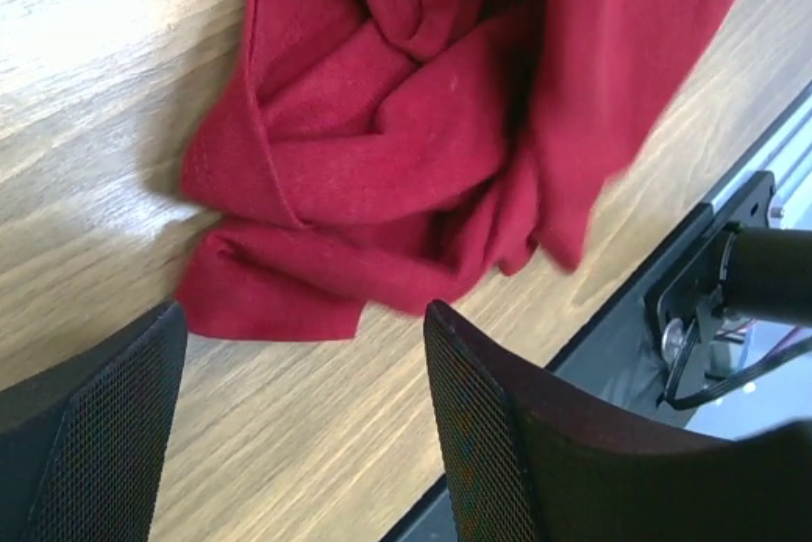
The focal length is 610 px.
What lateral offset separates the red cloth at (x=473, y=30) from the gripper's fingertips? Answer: 2.3 inches to the right, roughly.
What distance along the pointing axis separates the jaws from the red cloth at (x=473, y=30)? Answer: 4.5 inches forward.
